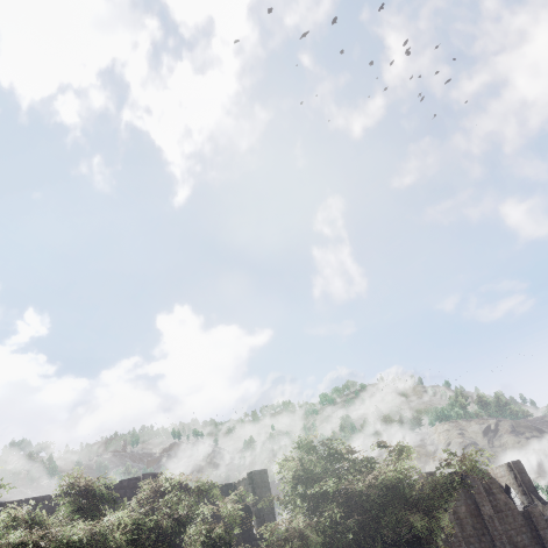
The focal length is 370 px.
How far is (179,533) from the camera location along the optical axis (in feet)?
54.2

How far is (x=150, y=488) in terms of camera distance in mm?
18147

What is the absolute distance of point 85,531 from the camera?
12.5m

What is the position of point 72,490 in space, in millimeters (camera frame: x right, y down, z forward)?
(-8561, 9200, 15108)

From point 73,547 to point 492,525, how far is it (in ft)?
129

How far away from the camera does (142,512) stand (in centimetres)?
1564

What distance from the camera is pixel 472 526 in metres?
36.6

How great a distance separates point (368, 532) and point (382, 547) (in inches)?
32.8

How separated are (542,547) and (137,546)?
4092cm

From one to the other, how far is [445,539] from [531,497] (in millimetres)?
15307

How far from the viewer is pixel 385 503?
59.7ft

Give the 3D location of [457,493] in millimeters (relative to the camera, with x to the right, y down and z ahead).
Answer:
(17459, 21577, 37968)

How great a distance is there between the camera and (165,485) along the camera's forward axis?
1827cm

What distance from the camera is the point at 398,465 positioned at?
17.9m

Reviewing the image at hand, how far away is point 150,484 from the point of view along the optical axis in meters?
18.4

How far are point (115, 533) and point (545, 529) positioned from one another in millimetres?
42203

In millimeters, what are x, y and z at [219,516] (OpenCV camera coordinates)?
(-5089, 21538, 32764)

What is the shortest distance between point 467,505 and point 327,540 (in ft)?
89.9
